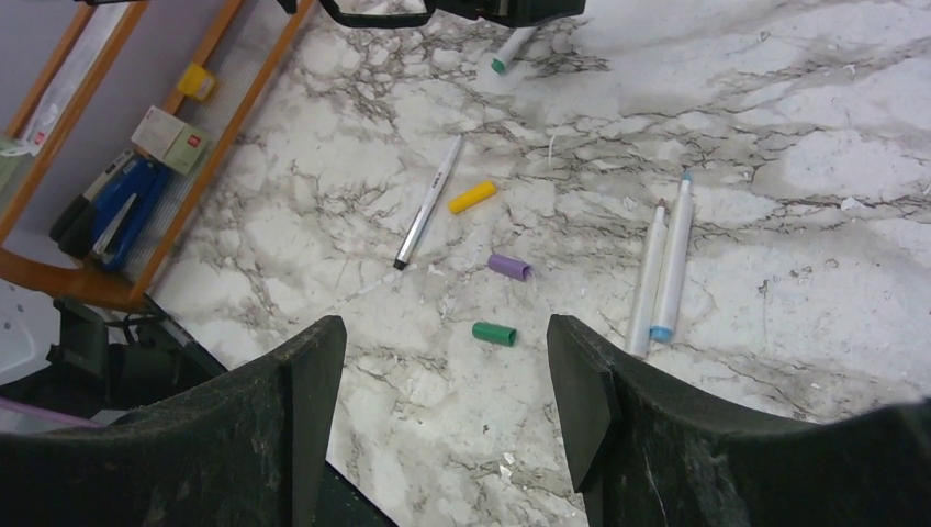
Which side of the green cap at (494, 333) is the inner pen at (647, 279) on in the image, left or right? Right.
With the gripper fixed, is moving the blue-tipped pen at (672, 254) to the right what it would take to align them? (yes/no) No.
In the frame, are the gripper jaws left or right of the orange cap at (473, 198)? Left.
Getting the inner pen at (647, 279) to the dark-tipped pen at (428, 202) means moving it which way on screen, right or left? Left.
Determine whether the purple cap at (511, 268) lies to the right or left of the gripper in image coordinates. Right.
